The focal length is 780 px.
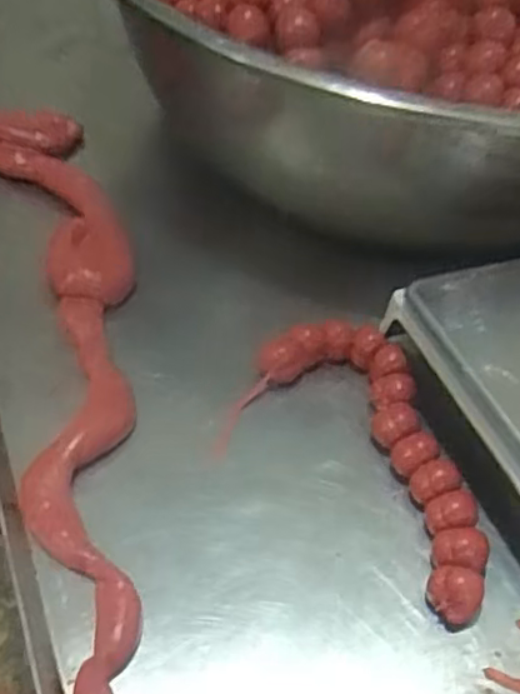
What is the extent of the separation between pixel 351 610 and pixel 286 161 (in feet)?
1.492

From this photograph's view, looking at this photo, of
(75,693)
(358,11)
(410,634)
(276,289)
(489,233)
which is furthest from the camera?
(276,289)

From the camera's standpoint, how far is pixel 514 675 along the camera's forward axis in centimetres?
50.4

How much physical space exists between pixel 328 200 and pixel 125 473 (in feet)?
1.114

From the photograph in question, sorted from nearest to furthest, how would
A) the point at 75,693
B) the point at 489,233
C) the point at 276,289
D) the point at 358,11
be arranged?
the point at 75,693 → the point at 358,11 → the point at 489,233 → the point at 276,289

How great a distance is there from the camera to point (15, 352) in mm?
712

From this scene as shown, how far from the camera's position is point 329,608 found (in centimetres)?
54.2

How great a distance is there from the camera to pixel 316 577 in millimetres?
562

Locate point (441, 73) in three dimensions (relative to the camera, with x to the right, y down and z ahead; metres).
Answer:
(0.151, -0.218, 0.667)

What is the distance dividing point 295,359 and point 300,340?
0.020 metres

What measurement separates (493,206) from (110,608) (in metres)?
0.507

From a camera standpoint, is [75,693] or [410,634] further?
[410,634]

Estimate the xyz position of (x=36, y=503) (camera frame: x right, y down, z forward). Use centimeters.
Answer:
(-16.0, 11.5, 57.4)

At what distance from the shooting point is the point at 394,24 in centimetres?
68.1

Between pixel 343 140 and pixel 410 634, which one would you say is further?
pixel 343 140

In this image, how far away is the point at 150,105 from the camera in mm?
1151

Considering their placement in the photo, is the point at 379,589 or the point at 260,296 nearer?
the point at 379,589

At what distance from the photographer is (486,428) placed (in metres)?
0.566

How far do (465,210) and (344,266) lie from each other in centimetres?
15.1

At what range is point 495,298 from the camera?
646 millimetres

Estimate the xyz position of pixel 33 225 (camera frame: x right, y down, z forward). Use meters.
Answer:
(-0.213, -0.110, 0.808)

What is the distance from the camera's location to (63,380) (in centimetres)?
68.1

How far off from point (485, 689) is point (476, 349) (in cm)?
25.3
